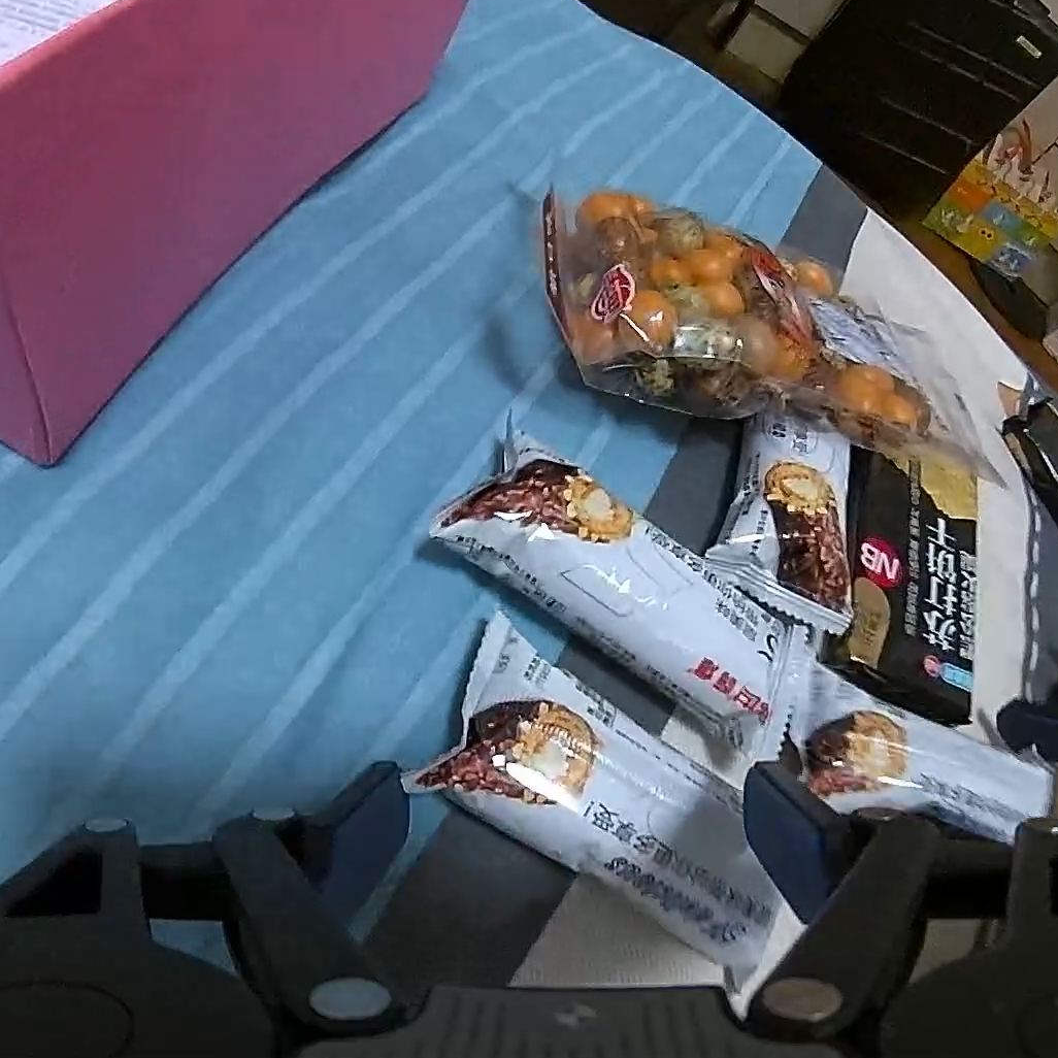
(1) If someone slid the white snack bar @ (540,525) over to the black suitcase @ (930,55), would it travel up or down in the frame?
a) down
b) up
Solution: b) up
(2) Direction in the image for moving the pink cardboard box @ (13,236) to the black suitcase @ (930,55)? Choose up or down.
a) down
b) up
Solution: b) up
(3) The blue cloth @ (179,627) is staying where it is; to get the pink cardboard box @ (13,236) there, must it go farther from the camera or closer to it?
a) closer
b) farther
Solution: b) farther
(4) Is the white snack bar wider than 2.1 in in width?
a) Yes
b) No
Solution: b) No
